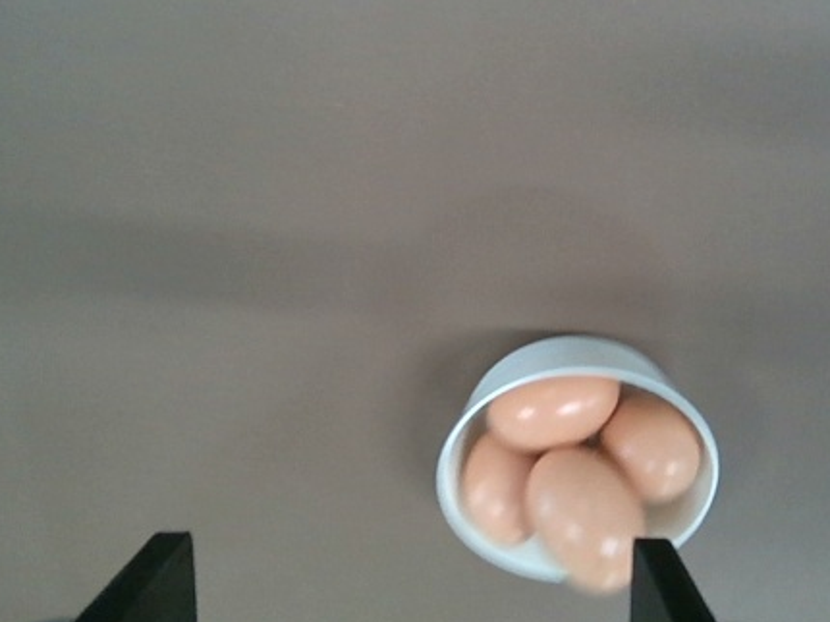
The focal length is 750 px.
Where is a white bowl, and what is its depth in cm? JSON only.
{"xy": [576, 354], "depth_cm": 31.3}
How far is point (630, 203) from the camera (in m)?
0.31
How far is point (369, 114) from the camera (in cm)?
29.7
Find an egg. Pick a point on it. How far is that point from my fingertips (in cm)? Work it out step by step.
Where the fingertips would meet: pixel (418, 551), depth: about 16.4 cm
Egg: pixel (585, 508), depth: about 29.7 cm
Ahead = object depth - fingertip depth = 29.7 - 16.4 = 13.3 cm
Right of the fingertips: about 5.8 cm
Down from the fingertips: about 3.2 cm
Distance = sqrt(ahead^2 + right^2 + down^2) = sqrt(13.3^2 + 5.8^2 + 3.2^2) = 14.9 cm
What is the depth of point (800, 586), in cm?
40.2
